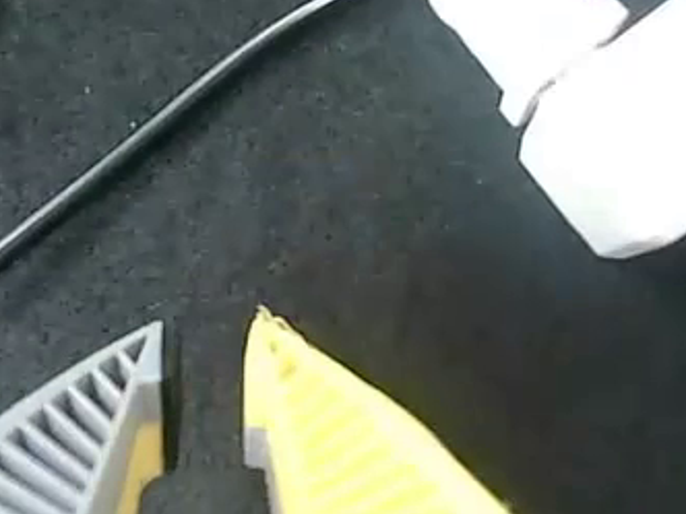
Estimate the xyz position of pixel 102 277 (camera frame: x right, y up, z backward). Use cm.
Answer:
(-3.8, -0.3, -14.4)

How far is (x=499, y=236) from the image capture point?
13.7 centimetres

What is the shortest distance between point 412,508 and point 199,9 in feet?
0.275

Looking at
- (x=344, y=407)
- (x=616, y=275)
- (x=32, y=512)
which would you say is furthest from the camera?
(x=616, y=275)

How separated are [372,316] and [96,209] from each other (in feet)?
0.152

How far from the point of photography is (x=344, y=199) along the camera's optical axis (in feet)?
0.459

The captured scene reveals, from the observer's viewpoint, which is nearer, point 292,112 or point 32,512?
point 32,512

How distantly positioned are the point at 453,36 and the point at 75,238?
65 millimetres

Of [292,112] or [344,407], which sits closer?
[344,407]

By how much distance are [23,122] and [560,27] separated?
84 mm

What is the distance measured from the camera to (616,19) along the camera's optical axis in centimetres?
11.3

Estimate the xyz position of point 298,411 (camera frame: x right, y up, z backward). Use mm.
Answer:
(-5, -18, -113)

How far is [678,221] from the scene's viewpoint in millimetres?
109

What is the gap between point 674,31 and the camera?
109mm

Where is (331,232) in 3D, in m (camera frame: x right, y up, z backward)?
(-0.002, 0.004, -0.140)

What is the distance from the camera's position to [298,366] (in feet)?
0.400

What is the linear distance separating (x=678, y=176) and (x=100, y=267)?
83mm

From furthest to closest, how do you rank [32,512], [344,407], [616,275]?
[616,275]
[344,407]
[32,512]

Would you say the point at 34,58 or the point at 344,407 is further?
the point at 34,58

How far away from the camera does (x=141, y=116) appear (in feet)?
0.473

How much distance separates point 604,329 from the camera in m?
0.135

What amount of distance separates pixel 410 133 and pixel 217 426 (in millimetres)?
52

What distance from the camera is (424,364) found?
0.452 feet
